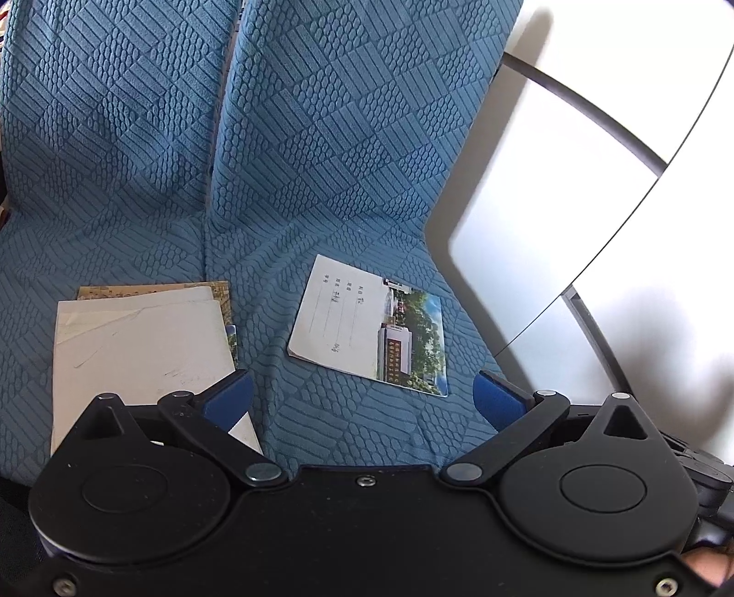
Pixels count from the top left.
For the thin booklet at column 363, row 324, is its width over 100 millimeters? Write 1 for yes and 0 for no. 1
Distance of the blue quilted sofa cover at column 149, row 164 relative to the thin booklet at column 363, row 324, in mm? roughly 377 millimeters
What's the distance from my viewpoint to the blue quilted sofa cover, in mm? roughly 394 millimeters
